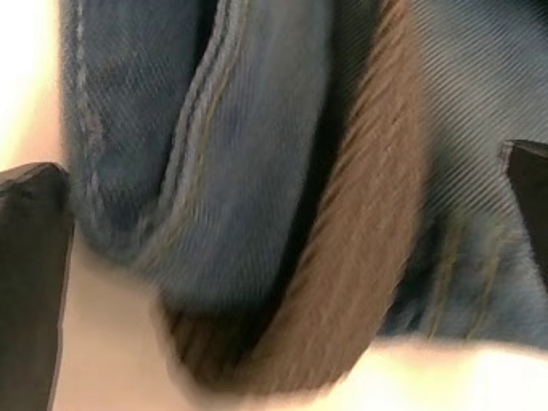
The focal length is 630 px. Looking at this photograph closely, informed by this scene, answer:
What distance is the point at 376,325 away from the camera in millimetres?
119

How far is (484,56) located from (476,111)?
0.013 m

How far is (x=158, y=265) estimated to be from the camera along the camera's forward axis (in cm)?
9.2

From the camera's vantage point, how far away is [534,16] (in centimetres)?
13.5

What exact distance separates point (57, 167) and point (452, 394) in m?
0.083

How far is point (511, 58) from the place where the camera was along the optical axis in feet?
0.433

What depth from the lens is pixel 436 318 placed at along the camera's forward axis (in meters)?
0.122

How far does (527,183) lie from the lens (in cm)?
9.8

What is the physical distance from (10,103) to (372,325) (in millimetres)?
79

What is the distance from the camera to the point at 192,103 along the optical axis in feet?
0.280

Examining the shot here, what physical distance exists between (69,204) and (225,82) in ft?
0.094

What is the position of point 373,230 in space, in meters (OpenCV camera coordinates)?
(0.016, 0.004, 0.106)

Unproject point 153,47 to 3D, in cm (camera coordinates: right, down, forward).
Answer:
(-2.0, -2.6, 10.1)

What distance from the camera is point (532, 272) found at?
11.7 centimetres

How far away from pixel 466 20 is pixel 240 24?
6.3 centimetres

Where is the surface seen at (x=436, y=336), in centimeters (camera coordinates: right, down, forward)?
(3.0, 2.4, 12.3)

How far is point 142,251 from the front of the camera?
9.1 centimetres
